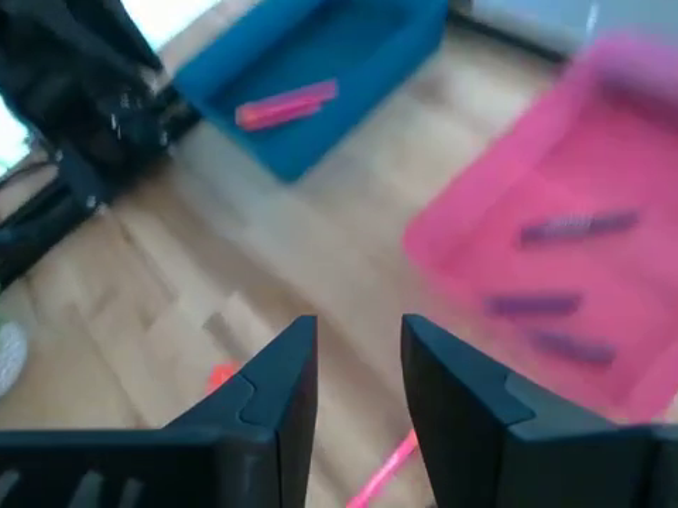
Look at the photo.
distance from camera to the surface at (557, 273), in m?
~0.368 meters
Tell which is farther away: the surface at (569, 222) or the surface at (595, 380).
the surface at (569, 222)
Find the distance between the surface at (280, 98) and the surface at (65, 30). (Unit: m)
~0.275 meters
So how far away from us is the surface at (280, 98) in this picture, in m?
~0.532 meters
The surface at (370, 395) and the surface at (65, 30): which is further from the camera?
the surface at (370, 395)
